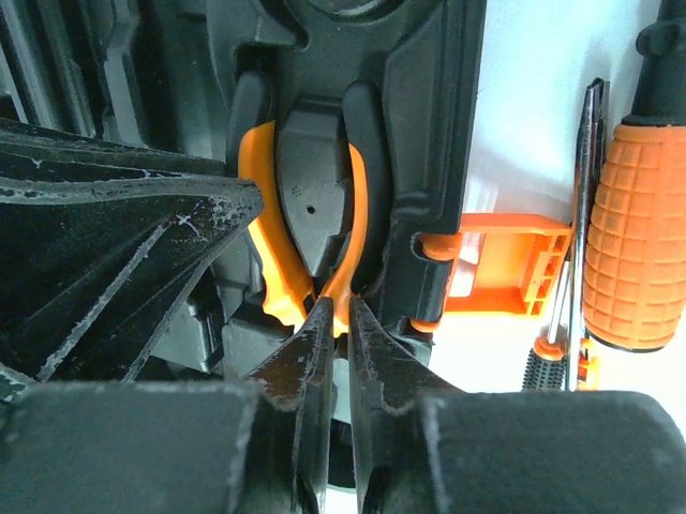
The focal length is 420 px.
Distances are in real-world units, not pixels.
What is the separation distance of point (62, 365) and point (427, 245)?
10.1cm

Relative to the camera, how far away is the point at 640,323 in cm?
11.9

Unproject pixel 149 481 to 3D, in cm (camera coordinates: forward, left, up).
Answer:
(3.0, 1.4, -1.6)

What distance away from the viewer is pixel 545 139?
12.7 cm

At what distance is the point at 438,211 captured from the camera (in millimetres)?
118

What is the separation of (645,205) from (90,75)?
18.3cm

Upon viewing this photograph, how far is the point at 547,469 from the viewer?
0.031 m

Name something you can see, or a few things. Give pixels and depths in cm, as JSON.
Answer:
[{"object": "orange latch", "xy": [504, 268], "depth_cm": 14.9}, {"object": "orange-handled pliers", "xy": [277, 248], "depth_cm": 15.7}]

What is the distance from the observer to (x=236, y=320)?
18.3 centimetres

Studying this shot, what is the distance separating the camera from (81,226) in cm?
9.2

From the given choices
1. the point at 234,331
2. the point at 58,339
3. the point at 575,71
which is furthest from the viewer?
the point at 234,331

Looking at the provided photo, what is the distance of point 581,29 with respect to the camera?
0.365ft

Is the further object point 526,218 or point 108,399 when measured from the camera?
point 526,218

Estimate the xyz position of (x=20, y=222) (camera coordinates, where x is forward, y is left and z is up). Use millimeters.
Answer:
(81, 64, 7)

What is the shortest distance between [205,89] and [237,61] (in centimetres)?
2.8

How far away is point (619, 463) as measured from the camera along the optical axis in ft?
0.102

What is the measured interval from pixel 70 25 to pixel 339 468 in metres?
0.212

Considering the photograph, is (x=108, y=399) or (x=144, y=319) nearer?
(x=108, y=399)
